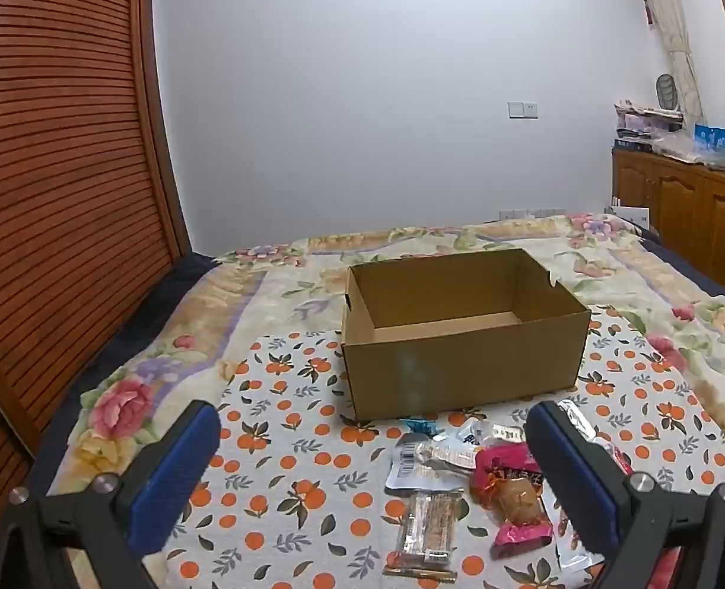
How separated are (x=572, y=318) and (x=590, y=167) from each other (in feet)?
6.24

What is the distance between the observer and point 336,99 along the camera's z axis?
1.69 m

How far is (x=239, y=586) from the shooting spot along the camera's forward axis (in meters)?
0.25

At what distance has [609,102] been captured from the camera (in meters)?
1.55

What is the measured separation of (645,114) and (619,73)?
0.37 metres

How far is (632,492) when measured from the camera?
0.06 m

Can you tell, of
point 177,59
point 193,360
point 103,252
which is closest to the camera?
point 193,360

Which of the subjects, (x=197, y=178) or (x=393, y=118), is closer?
(x=393, y=118)

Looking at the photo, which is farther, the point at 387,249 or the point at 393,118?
the point at 393,118

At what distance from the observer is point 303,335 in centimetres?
67.3

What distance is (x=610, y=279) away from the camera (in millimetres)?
756

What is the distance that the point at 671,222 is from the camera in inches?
50.50

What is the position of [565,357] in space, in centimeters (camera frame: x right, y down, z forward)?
(26.4, 8.2, 41.7)

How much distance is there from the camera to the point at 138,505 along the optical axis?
2.44 inches

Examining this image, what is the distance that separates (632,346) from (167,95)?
230.8 centimetres

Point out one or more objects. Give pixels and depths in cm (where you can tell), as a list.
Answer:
- pink packet [515,499]: 28.3 cm
- slatted wooden wardrobe [23,190]
- clear bar packet [429,528]
- orange-print mat [284,475]: 38.5 cm

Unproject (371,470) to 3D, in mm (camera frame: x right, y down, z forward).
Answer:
(9, 200, 381)

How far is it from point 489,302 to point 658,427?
1.235 ft
